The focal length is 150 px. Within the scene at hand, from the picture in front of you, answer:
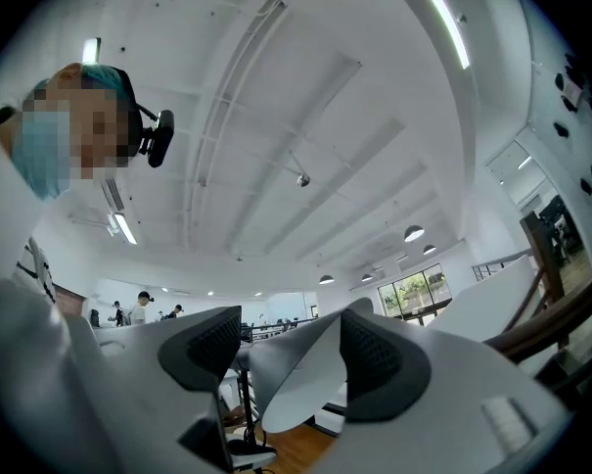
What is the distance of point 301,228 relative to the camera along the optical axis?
4.341 meters

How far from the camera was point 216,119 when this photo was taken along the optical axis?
1.610m

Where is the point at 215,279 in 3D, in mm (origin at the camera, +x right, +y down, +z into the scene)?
(-2662, 1425, 4430)

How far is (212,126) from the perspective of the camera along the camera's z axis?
5.474 feet

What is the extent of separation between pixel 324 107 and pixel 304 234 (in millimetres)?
3388

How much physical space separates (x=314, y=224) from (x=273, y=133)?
8.927 ft

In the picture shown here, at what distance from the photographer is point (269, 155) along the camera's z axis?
240.5 centimetres

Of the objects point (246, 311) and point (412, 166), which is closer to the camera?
point (412, 166)

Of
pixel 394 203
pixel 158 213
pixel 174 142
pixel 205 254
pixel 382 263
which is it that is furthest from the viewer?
pixel 382 263

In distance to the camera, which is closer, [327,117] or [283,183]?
[327,117]

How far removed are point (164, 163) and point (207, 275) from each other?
363.3 cm

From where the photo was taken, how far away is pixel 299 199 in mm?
3472

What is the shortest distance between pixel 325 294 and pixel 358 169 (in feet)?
15.954

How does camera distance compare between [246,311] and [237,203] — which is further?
[246,311]

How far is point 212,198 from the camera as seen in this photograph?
2870 millimetres

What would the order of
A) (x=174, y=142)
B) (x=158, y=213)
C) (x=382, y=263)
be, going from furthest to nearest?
(x=382, y=263) → (x=158, y=213) → (x=174, y=142)

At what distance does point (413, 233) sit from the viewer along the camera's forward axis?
283.9 cm

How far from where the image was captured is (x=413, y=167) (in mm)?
2944

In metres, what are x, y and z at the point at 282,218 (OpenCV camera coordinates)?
(-0.367, -0.489, 3.938)

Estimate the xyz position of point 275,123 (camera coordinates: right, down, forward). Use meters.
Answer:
(-0.300, -1.751, 1.949)

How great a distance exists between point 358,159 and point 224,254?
4.846m

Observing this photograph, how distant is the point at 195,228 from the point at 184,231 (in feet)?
1.036

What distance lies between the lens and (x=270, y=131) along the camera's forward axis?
2047 millimetres
